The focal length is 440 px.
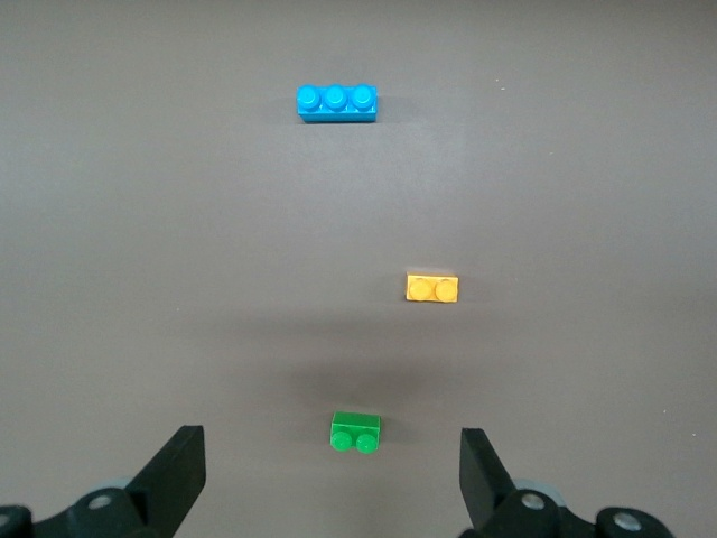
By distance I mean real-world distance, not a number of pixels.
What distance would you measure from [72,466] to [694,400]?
87.7 cm

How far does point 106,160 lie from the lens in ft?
1.856

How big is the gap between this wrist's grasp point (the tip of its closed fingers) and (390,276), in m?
0.417

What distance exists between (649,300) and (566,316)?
0.110 meters

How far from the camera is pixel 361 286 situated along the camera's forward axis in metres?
0.577

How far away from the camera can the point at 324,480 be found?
24.16 inches

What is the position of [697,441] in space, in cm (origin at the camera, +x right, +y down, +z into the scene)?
(46.0, 22.9, 59.0)

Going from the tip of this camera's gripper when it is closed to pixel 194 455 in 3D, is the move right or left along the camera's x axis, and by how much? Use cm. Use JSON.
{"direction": "left", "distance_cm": 4.7}

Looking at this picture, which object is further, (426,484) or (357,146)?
(426,484)

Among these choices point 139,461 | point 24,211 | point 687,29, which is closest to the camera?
point 687,29

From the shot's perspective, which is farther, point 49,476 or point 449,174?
point 49,476

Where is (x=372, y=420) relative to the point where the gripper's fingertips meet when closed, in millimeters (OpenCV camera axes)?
(25, 136, 421)

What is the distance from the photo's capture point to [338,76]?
545 mm

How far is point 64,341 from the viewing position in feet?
1.964

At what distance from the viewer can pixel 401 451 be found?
604 mm

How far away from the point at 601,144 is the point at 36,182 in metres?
0.737

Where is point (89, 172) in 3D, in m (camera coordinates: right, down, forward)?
(-0.360, -0.134, 0.568)

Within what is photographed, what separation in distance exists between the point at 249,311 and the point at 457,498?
0.394 meters

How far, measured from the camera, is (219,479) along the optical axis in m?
0.618

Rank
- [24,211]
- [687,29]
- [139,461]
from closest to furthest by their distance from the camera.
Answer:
1. [687,29]
2. [24,211]
3. [139,461]

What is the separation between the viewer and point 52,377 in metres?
0.606

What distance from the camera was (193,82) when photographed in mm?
550

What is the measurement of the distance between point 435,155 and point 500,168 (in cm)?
8.5

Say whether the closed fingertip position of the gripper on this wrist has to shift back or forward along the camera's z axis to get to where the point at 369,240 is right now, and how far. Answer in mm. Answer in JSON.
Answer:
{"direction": "forward", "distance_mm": 405}

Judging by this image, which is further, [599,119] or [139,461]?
[139,461]

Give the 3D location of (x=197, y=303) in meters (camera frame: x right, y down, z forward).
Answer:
(-0.222, 0.040, 0.586)

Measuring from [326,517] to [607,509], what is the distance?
60.3 centimetres
